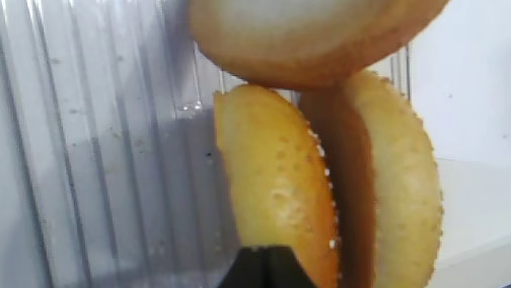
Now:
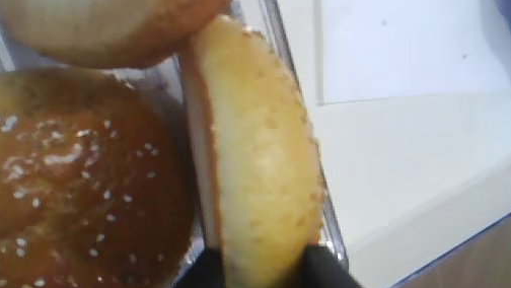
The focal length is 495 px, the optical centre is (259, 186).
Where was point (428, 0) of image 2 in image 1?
[485, 86]
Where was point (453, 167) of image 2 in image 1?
[482, 229]
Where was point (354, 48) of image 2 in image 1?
[425, 112]
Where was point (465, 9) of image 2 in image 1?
out of view
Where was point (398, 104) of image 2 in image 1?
[450, 166]
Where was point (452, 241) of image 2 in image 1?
out of view
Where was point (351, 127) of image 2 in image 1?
hidden
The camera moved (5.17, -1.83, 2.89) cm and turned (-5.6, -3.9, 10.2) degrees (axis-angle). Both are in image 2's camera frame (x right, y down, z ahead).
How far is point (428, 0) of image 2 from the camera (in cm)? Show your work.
Match in image 1: (485, 86)
Lens distortion: small
With the camera's turn undone = (485, 86) rotated by (5.6, 3.9, -10.2) degrees = (507, -14)
Shift in x = 507 − 428 = 79 px
Pixels from centre = 507 − 259 = 248 px
Depth = (focal length × move right − pixels from centre × move ahead) / shift = (495 × 5.17 − 248 × 2.89) / 79 = (2559.15 − 716.72) / 79 = 1842.43 / 79 = 23.3 cm
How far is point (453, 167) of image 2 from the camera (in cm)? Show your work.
Match in image 1: (482, 229)
Lens distortion: small
With the camera's turn undone = (482, 229) rotated by (5.6, 3.9, -10.2) degrees = (524, 137)
Shift in x = 524 − 453 = 71 px
Pixels from centre = 524 − 259 = 265 px
Depth = (focal length × move right − pixels from centre × move ahead) / shift = (495 × 5.17 − 265 × 2.89) / 71 = (2559.15 − 765.85) / 71 = 1793.3 / 71 = 25.3 cm
